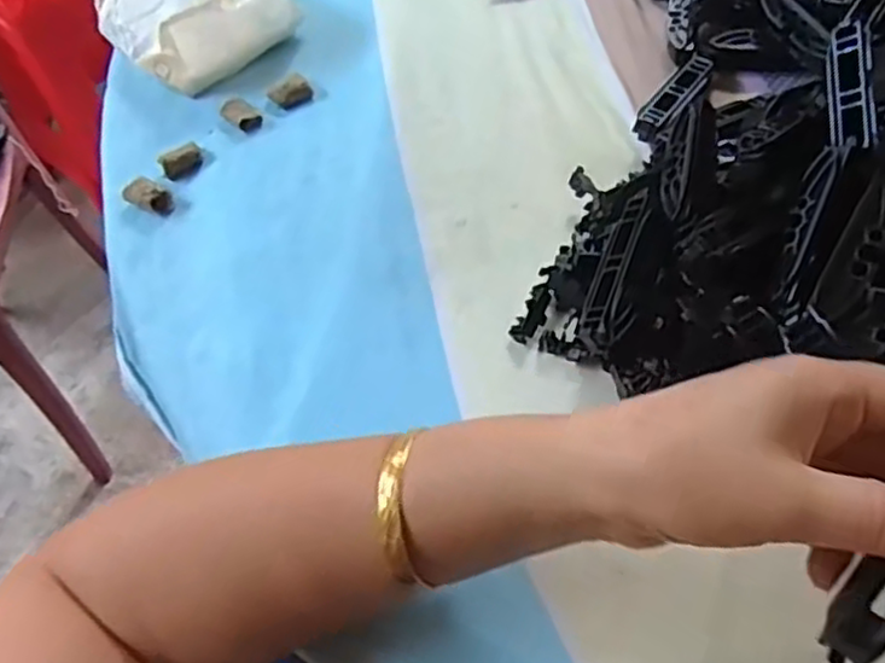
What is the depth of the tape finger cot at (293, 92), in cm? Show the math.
Edge pixels: (274, 105), (308, 82)
True size: about 2.6 cm
Size in the image = sqrt((308 - 274)^2 + (105 - 82)^2) = 41 px
Focal length: about 790 px
Depth = focal length * true size / size in the image = 790 * 2.6 / 41 = 50.1 cm
